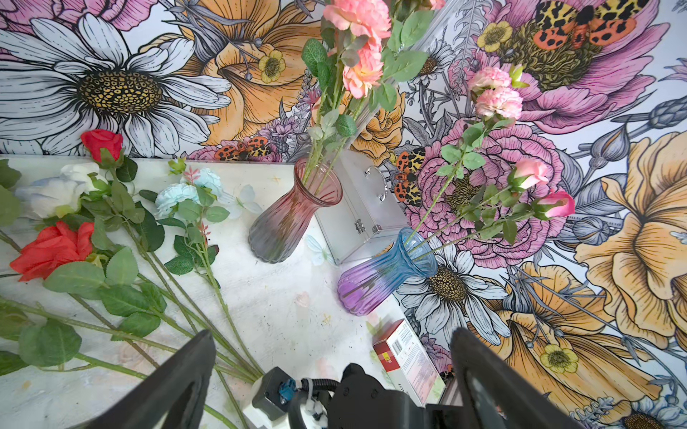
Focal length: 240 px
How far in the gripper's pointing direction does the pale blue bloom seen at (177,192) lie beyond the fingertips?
About 12.8 inches
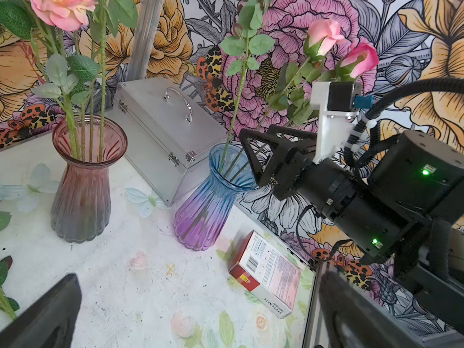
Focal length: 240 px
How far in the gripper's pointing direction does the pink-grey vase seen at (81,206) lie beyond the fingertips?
About 10.0 inches
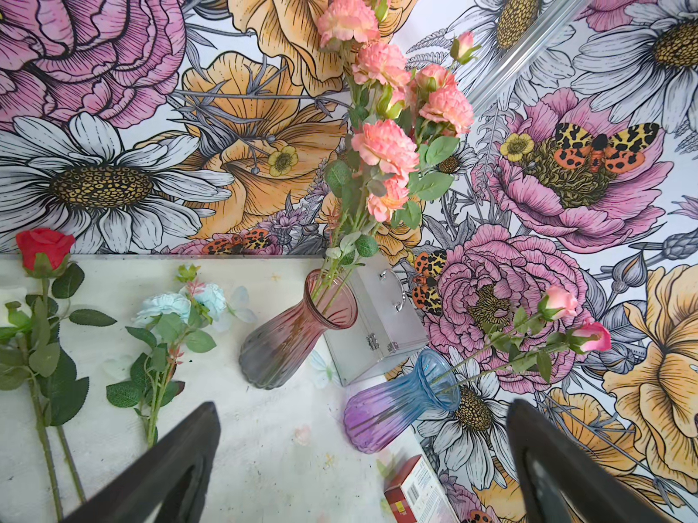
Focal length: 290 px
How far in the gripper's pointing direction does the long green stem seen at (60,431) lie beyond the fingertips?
About 5.8 inches
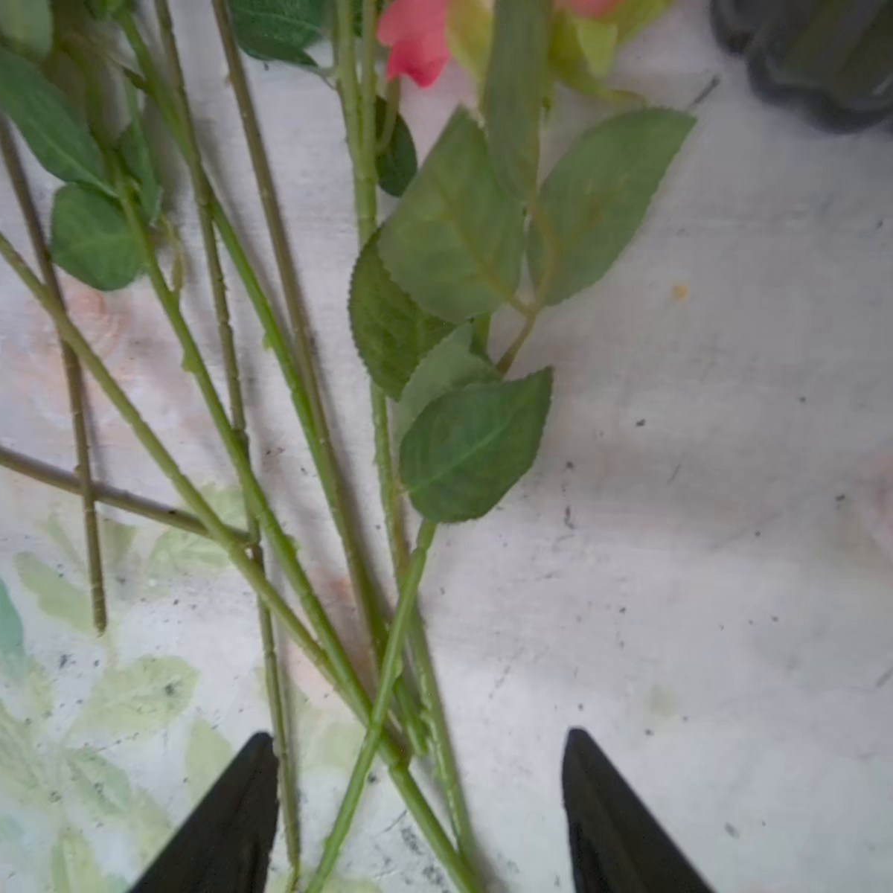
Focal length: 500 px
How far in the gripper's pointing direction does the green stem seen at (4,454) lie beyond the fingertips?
About 5.1 inches
